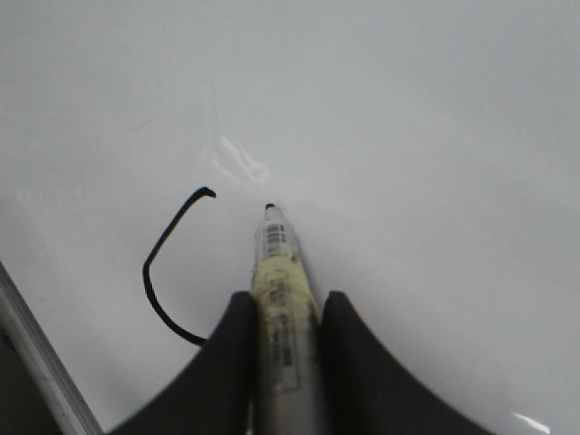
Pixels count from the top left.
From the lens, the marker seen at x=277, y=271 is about 0.113 m away.
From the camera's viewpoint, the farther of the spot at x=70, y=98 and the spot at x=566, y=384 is the spot at x=70, y=98.
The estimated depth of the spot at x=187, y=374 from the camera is 0.078 m.
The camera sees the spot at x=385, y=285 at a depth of 0.164 m.
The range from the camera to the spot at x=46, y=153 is 0.236 m.
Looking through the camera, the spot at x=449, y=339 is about 0.155 m away.
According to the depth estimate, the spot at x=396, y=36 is 0.167 m from the camera.
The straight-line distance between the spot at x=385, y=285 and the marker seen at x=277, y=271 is 0.064 m.
